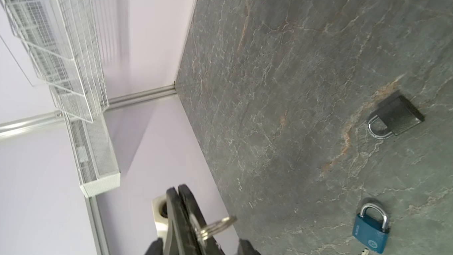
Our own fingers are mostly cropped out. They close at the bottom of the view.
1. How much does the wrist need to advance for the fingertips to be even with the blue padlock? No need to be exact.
About 14 cm.
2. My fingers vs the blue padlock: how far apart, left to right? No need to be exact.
23 cm right.
